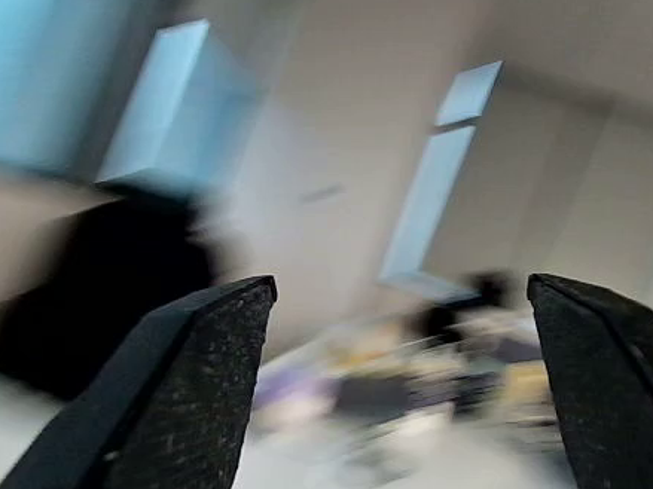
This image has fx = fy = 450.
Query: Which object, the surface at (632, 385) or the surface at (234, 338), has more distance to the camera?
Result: Looks like the surface at (234, 338).
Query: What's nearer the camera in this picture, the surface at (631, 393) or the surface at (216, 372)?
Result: The surface at (631, 393) is closest.
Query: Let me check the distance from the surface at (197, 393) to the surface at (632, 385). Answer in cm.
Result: Straight line: 6.3cm.
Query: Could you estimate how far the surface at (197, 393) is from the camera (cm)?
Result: 7.1cm, roughly.
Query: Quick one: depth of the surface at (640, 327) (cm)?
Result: It's 6.2cm away.
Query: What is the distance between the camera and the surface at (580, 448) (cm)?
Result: It's 7.0cm away.
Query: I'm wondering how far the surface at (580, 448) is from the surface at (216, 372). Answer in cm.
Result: They're about 6.3cm apart.
